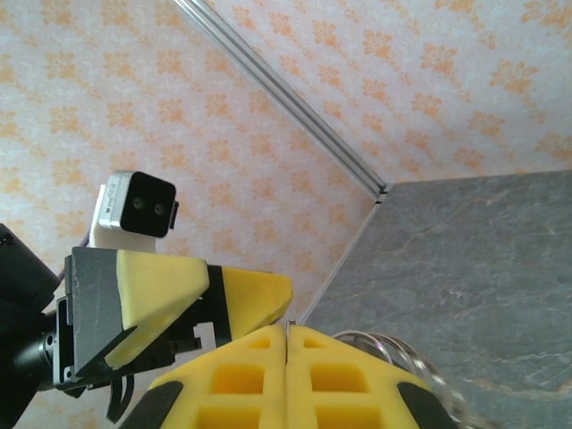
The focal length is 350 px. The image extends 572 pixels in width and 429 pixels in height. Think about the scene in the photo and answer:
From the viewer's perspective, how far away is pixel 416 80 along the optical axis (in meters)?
0.53

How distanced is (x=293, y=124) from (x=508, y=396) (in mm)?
623

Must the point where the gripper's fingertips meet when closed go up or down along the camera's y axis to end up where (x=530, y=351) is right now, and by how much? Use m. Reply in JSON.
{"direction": "down", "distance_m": 0.113}

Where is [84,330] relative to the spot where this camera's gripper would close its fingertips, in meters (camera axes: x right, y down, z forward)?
(-0.090, 0.017, 0.059)

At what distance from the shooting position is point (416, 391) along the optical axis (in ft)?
0.20

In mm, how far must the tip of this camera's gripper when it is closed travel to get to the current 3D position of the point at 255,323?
154

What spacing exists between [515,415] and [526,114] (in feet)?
1.18

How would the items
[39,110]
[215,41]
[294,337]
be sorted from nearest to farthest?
[294,337] < [39,110] < [215,41]

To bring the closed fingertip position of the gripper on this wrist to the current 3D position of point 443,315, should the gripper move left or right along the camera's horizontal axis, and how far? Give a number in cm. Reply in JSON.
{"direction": "right", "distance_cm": 21.1}

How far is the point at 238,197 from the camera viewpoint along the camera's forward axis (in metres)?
0.75

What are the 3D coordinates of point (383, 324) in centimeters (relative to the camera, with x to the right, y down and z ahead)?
(14.8, 17.8, 54.7)

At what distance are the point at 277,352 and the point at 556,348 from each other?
402 millimetres

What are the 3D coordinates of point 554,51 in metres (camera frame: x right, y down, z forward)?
(0.284, -0.172, 0.372)

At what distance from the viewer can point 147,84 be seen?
0.67m

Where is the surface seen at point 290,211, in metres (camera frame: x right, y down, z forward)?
(0.001, 0.000, 0.799)

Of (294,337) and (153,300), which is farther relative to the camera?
(153,300)

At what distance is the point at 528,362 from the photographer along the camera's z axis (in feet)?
1.18

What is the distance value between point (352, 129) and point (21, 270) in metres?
0.64

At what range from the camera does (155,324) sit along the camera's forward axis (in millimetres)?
154

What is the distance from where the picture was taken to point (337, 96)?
68.5 centimetres

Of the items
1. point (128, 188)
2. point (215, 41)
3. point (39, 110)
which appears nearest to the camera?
point (128, 188)

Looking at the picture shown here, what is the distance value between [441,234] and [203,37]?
596 millimetres

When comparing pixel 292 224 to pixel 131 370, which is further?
pixel 292 224

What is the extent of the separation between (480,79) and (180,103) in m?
0.53

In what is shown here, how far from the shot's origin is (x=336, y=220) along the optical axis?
846mm

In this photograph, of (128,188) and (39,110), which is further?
(39,110)

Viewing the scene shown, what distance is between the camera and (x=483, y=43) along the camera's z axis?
41.2cm
